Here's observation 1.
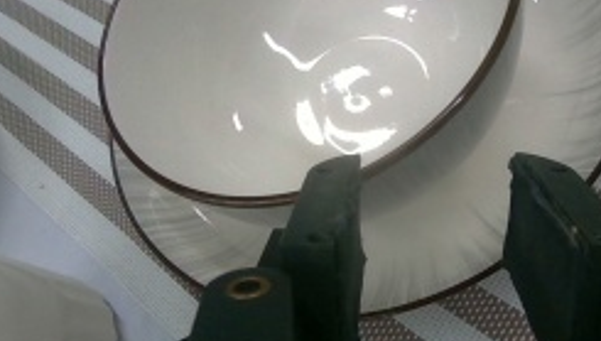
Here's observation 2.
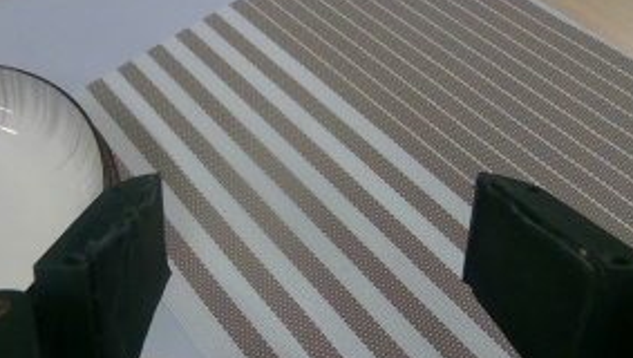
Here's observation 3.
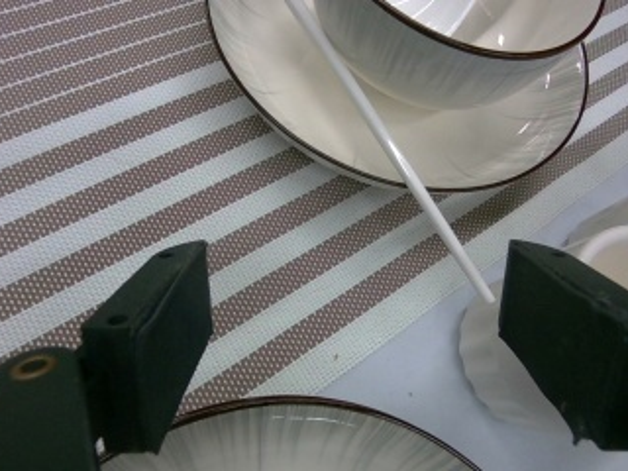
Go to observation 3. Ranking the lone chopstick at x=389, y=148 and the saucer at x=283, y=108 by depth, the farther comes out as the saucer.
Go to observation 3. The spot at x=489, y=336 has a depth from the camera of 15.0 cm.
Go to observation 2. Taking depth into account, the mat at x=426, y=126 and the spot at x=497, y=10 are 11.4 cm apart.
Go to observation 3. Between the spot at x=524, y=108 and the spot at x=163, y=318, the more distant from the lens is the spot at x=524, y=108.
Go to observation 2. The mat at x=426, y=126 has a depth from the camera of 28.6 cm.
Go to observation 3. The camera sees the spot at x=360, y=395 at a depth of 16.3 cm.
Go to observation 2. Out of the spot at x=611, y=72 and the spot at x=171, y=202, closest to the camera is the spot at x=171, y=202.
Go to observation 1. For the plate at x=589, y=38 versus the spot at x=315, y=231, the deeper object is the plate at x=589, y=38.
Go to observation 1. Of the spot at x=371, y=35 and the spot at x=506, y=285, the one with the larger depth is the spot at x=371, y=35.
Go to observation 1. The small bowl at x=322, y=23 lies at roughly 19.5 cm from the camera.
